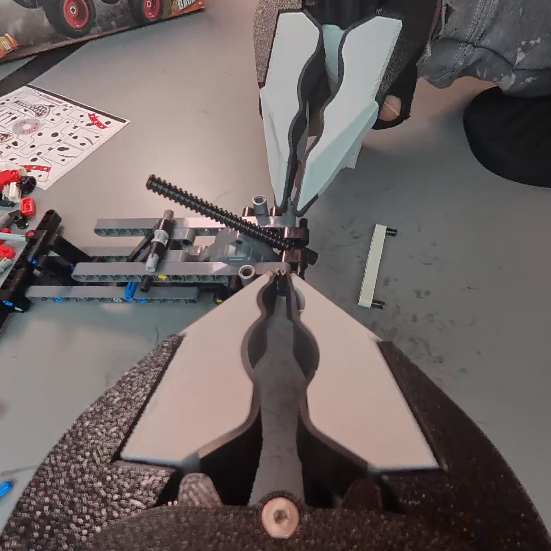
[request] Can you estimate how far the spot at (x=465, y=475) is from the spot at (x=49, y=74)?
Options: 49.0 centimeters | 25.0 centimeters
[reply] 49.0 centimeters
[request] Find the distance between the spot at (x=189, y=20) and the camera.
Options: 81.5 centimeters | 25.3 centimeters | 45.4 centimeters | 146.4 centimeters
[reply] 45.4 centimeters
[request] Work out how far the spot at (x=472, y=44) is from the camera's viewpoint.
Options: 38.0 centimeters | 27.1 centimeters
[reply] 27.1 centimeters
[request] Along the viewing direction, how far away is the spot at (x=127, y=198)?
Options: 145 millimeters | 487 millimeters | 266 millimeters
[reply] 266 millimeters
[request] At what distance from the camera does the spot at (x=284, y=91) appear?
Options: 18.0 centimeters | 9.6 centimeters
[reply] 18.0 centimeters
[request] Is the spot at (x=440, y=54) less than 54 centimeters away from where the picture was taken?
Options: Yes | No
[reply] Yes
